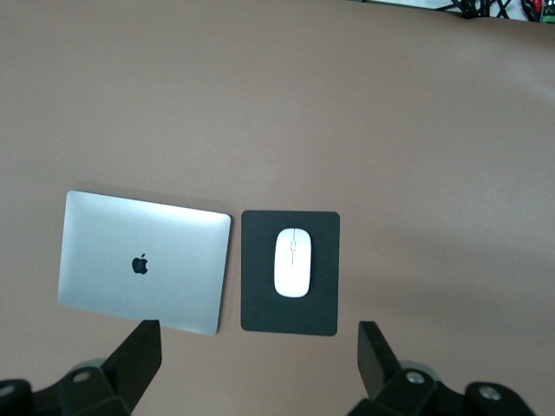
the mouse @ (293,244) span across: 5.9 cm
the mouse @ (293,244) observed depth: 54.7 cm
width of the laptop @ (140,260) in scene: 21.0 cm
